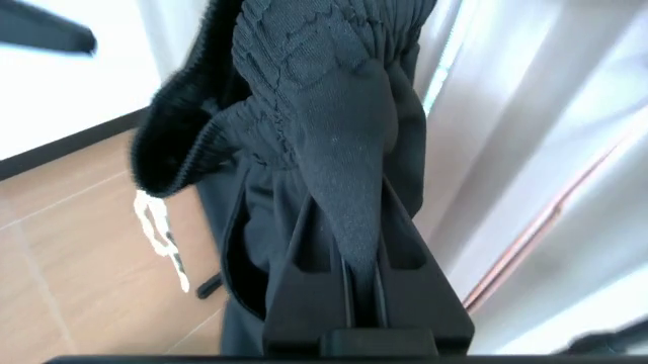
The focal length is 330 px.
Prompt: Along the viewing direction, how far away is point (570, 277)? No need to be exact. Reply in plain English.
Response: It's 57cm away.

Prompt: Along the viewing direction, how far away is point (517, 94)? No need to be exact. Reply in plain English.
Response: It's 47cm away.

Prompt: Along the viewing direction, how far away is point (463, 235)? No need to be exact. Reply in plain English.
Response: It's 72cm away.

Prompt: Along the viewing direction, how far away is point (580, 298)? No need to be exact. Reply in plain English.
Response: It's 57cm away.

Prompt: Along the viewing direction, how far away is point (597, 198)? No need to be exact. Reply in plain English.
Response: It's 46cm away.

